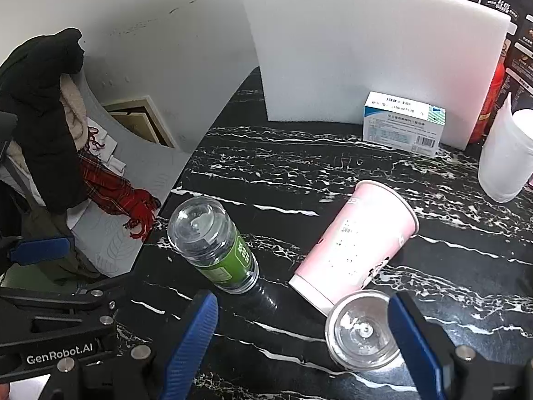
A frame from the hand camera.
**Would rotating the camera to the left push the pink cup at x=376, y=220 further from the centre of view?**
Yes.

**Where would you grab the pink cup, its left or right side, to pull it in toward the middle of the image?**
Left.

